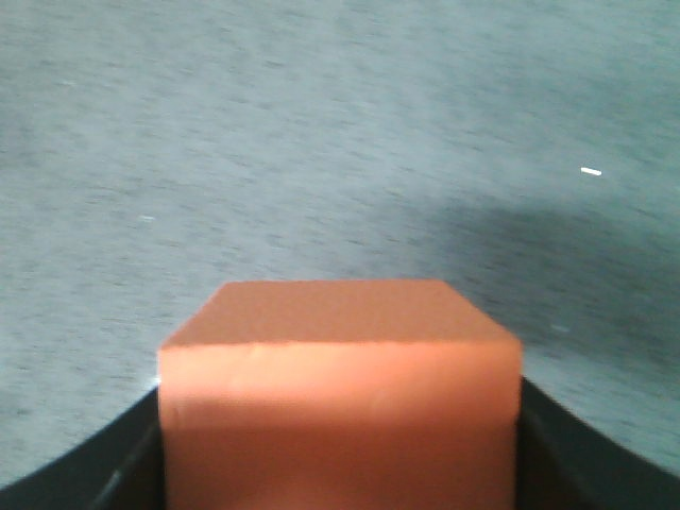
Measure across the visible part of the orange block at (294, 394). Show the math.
True size ≈ 5.3 cm
Endpoints: (159, 394), (519, 394)
Size in the image = 519 − 159 = 360 px
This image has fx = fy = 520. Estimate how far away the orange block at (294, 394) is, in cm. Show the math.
Distance from the camera = focal length × true size ÷ size in the image = 520 × 5.3 ÷ 360 = 7.7 cm
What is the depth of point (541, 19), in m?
0.27
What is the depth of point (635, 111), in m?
0.25
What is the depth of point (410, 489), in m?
0.08
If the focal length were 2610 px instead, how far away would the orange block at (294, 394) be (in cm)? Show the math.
Distance from the camera = focal length × true size ÷ size in the image = 2610 × 5.3 ÷ 360 = 38.4 cm
